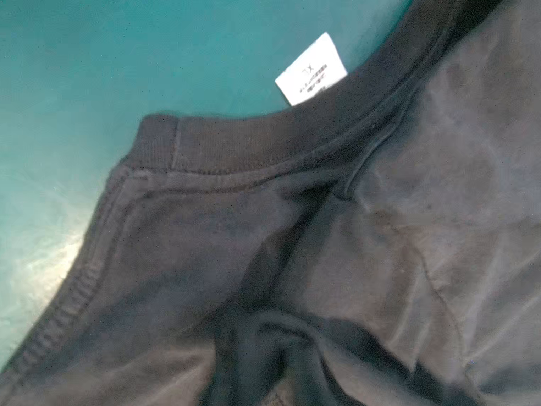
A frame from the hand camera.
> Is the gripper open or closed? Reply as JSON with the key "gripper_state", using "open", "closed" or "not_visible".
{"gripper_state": "not_visible"}
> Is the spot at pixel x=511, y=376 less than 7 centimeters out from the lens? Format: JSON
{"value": false}
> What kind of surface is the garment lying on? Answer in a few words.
A smooth, shiny teal surface
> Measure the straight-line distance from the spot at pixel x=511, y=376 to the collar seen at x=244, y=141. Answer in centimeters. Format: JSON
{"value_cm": 19.5}
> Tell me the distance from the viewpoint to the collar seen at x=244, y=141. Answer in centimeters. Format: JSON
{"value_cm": 10.1}
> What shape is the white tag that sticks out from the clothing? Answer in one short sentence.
The visible part of the tag is roughly rectangular.
